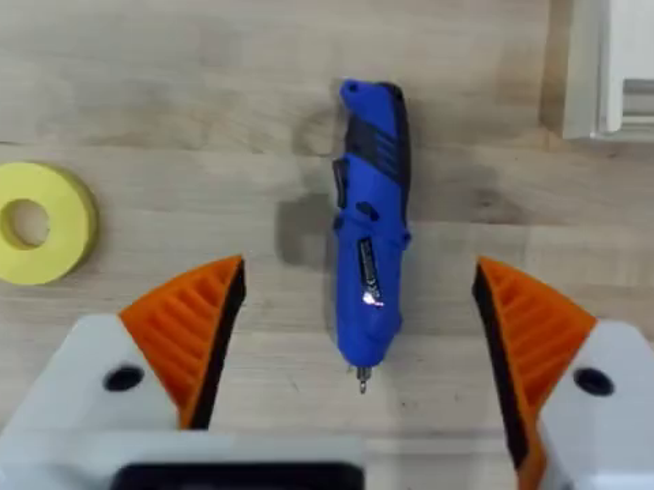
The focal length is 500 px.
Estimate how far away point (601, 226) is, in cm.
39.8
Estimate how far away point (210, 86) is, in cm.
37.0
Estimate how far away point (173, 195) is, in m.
0.38
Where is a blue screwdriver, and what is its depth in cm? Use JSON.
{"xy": [374, 165], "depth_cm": 34.5}
